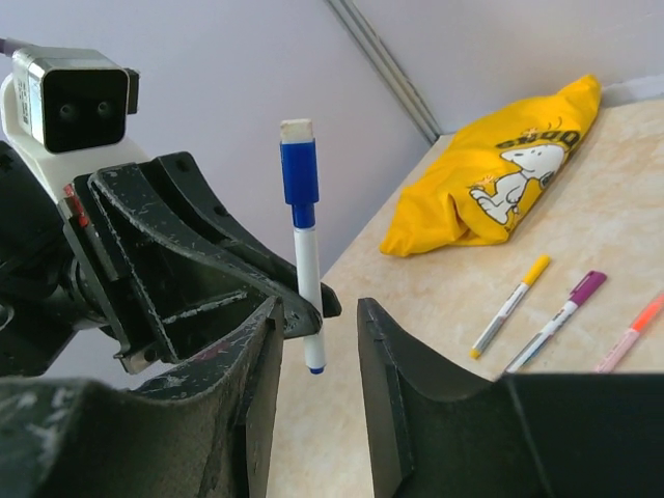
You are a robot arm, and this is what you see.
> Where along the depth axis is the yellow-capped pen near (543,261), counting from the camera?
The yellow-capped pen near (543,261) has a depth from the camera of 44.6 centimeters.
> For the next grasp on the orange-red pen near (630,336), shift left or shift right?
To reach the orange-red pen near (630,336), the hand has to go right.
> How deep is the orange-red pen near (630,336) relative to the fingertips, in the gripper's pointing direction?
The orange-red pen near (630,336) lies ahead of the gripper tips, along the gripper axis, by 7.9 centimeters.
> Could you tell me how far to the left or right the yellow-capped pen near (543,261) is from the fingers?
The lateral move that lines the hand up with the yellow-capped pen near (543,261) is 23.8 centimeters to the right.
